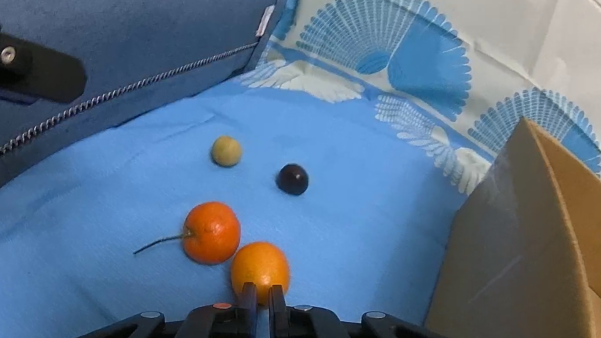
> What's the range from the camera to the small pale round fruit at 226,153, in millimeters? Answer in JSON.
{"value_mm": 273}
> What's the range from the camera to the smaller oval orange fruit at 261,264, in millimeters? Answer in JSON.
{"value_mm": 179}
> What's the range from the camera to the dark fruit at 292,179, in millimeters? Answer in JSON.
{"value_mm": 269}
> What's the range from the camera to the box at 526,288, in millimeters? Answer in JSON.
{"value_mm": 112}
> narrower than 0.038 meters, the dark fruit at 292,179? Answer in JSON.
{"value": true}
